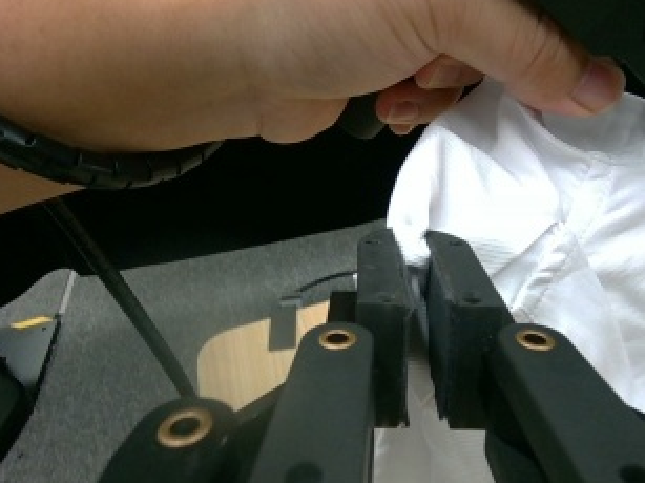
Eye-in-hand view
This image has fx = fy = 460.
From the viewpoint of this photo, the spot at pixel (318, 95) is 13.7 cm away.
The spot at pixel (122, 408) lies at a distance from the spot at pixel (454, 269) of about 116.4 cm.
The range from the camera to the spot at pixel (511, 355) is 6.3 cm.
In camera coordinates, the spot at pixel (280, 343) has a depth of 35.3 cm.
The distance between the camera and the spot at pixel (38, 150) comes out to 14.0 cm.
The segment joining the spot at pixel (280, 343) and the spot at pixel (318, 95) has a length of 25.0 cm.
